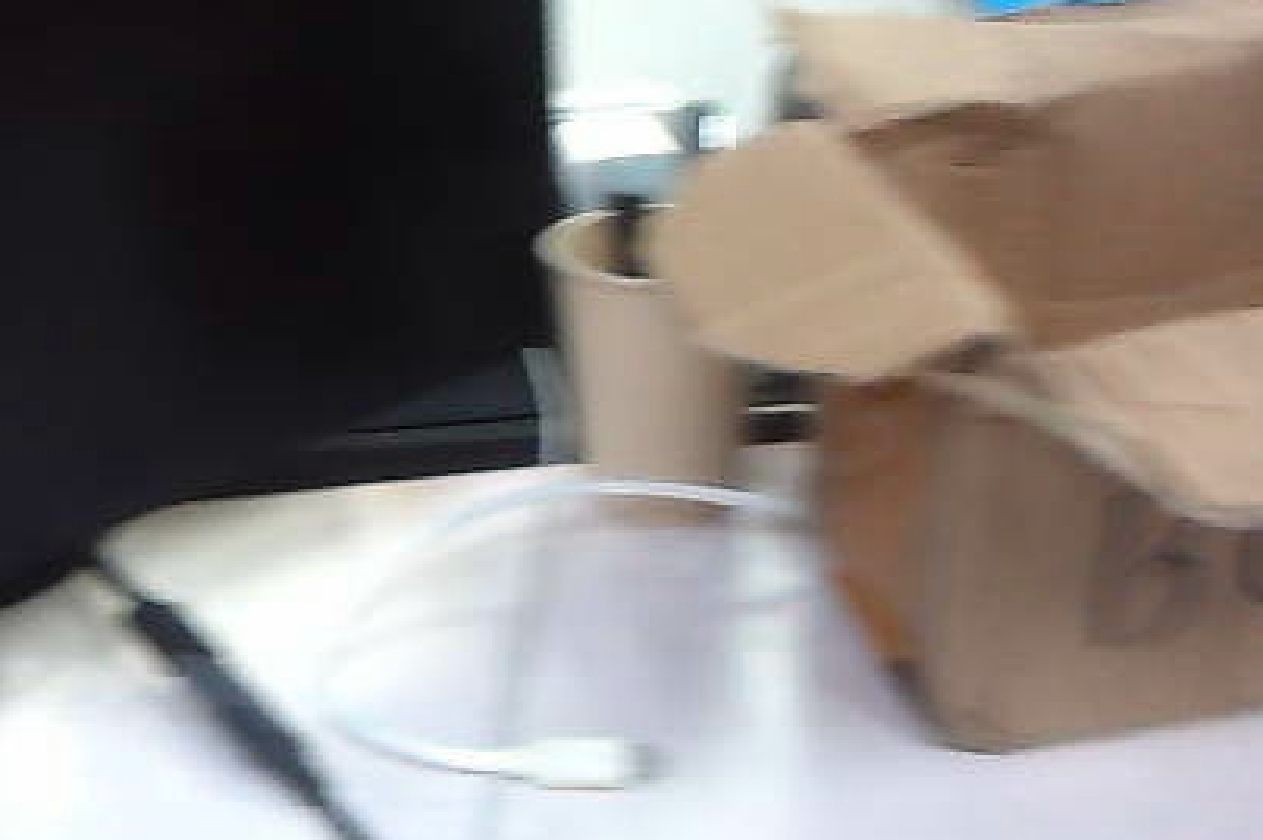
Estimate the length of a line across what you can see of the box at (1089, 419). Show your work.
Real span: about 19.7 cm
Edges: (1039, 19), (1128, 725)
Apparent span = sqrt((1128 - 1039)^2 + (725 - 19)^2) = 712 px
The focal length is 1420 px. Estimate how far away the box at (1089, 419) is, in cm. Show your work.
Distance = focal length * real span / apparent span = 1420 * 19.7 / 712 = 39.3 cm
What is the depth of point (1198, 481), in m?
0.248
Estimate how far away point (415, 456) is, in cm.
52.8
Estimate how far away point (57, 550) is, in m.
0.397
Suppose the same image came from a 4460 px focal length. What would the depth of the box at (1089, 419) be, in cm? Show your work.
Distance = focal length * real span / apparent span = 4460 * 19.7 / 712 = 123.4 cm
